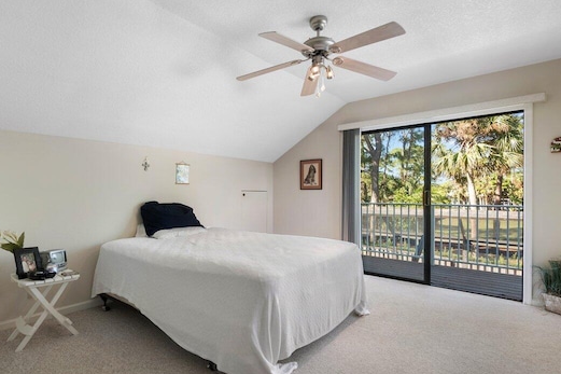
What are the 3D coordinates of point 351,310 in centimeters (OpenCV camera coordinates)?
(63, 112, 288)

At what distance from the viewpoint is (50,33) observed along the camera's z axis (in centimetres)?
202

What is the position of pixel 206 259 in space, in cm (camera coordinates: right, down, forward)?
(-55, 53, 225)

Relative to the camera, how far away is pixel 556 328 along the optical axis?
2863 mm

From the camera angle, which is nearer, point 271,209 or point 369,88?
point 369,88

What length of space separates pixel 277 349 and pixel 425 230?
306 cm

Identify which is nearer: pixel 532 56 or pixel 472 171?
pixel 532 56

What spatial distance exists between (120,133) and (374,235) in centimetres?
427

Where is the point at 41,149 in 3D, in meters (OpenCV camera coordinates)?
(-2.21, -0.35, 2.70)

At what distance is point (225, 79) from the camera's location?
3.22 metres

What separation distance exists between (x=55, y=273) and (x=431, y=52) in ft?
12.7

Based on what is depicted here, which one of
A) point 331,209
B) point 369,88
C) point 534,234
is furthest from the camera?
point 331,209

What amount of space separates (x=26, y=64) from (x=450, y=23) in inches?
129

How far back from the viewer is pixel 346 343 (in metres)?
2.47

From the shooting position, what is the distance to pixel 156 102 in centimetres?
307

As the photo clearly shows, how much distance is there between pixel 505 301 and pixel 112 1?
15.2 feet

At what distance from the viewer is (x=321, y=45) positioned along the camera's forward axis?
7.30 ft

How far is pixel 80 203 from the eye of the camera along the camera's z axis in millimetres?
2954

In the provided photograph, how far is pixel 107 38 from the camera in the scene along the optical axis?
88.2 inches

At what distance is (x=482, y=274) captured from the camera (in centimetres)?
475

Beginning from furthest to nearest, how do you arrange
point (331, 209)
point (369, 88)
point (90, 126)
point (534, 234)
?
1. point (331, 209)
2. point (369, 88)
3. point (534, 234)
4. point (90, 126)

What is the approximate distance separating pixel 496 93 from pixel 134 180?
4247mm

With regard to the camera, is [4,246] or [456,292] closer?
[4,246]
